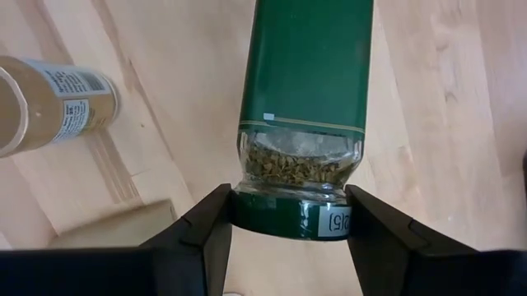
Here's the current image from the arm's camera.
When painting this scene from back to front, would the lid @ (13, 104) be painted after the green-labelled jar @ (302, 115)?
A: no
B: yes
A
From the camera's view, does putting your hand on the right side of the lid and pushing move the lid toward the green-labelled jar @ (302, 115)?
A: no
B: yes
A
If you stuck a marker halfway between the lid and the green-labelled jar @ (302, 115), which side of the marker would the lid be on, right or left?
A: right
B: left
B
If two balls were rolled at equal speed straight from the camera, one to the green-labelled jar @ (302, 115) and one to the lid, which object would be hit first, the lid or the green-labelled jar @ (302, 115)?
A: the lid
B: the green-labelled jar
B
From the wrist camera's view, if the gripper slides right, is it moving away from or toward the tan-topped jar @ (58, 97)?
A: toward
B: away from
B
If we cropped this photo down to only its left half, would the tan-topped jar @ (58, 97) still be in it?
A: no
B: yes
B
